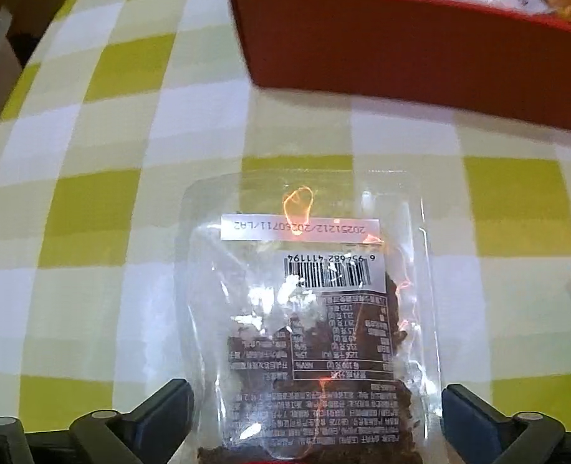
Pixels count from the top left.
| the surface at x=557, y=42 camera depth | 17.4 cm. |
| straight-line distance the surface at x=302, y=181 to the surface at x=557, y=42 | 13.9 cm. |
| which nearer the surface at x=117, y=335 vs the surface at x=98, y=118 | The surface at x=117, y=335. |
| lens-to-surface at x=313, y=445 distance | 12.8 cm. |
